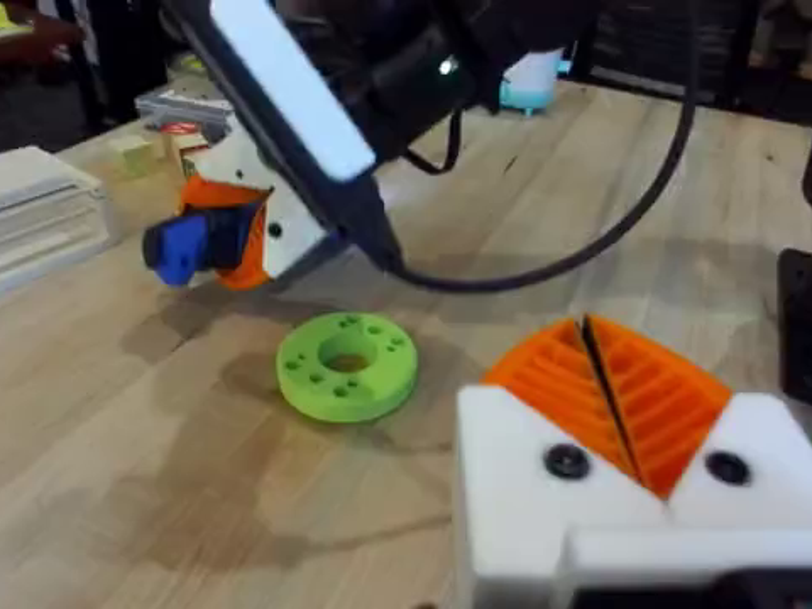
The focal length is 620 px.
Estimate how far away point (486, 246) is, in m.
0.54
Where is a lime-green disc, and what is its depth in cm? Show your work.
Pixel: (345, 356)
Edge pixels: (276, 367), (416, 367)
Size in the image = 416 - 276 = 140 px
Physical size ≈ 8.6 cm
Distance = focal length × physical size / size in the image = 620 × 8.6 / 140 = 38.1 cm
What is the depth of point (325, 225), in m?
0.31
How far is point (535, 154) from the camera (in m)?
0.71
